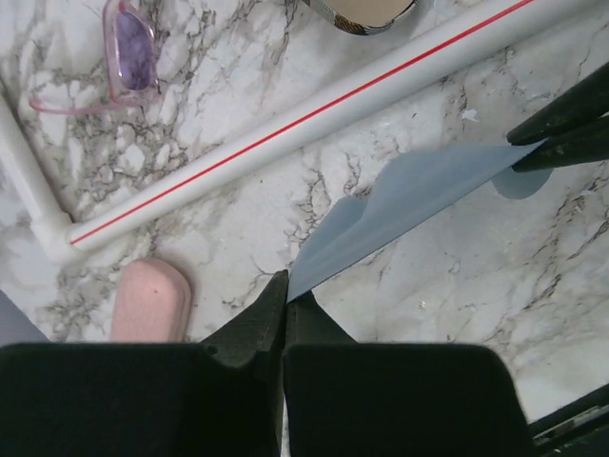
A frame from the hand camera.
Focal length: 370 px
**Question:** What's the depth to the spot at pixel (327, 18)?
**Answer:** 18.4 cm

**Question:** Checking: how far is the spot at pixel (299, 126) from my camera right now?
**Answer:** 22.5 cm

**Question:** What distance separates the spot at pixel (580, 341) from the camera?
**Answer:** 22.7 cm

